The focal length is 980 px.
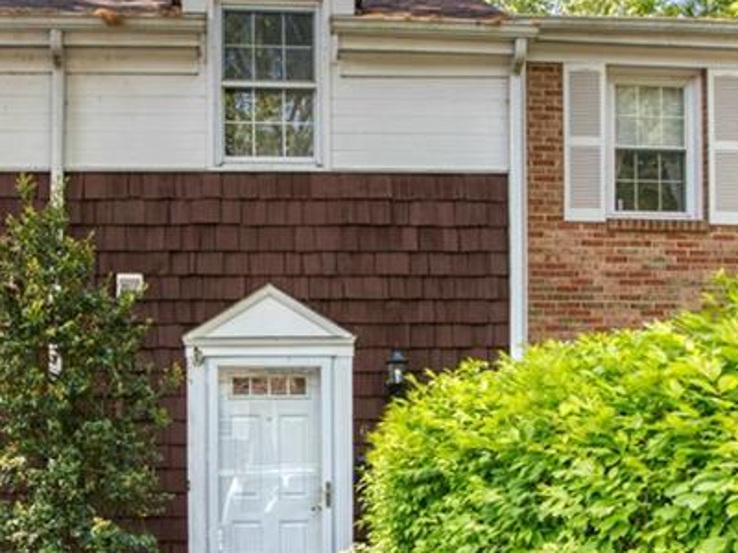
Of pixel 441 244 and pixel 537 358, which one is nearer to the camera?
pixel 537 358

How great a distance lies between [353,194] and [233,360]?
1650mm

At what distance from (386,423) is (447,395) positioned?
1.26 m

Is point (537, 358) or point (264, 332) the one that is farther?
point (264, 332)

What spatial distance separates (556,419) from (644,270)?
5.31 meters

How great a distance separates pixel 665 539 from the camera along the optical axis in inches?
111

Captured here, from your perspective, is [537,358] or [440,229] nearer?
[537,358]

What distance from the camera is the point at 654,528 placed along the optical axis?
2900mm

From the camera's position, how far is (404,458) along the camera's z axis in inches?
216

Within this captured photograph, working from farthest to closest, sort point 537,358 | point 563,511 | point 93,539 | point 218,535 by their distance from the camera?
point 218,535 → point 93,539 → point 537,358 → point 563,511

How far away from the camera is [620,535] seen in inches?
119

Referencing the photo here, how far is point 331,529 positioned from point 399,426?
196 cm

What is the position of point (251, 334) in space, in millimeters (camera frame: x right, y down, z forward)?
(-938, 466, 7641)

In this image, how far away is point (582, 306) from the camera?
8.43 metres

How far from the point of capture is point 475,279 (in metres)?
8.11

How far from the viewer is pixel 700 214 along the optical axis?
348 inches

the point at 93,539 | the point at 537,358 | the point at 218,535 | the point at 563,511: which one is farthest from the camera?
the point at 218,535

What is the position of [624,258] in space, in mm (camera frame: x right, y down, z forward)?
(2094, -128, 8602)

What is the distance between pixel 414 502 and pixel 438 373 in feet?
8.89

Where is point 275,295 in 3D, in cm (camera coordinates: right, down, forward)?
(-76, 16, 773)

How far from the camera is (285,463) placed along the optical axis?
771cm

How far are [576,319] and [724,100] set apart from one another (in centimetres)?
234

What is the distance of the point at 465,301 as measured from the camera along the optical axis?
8081 mm
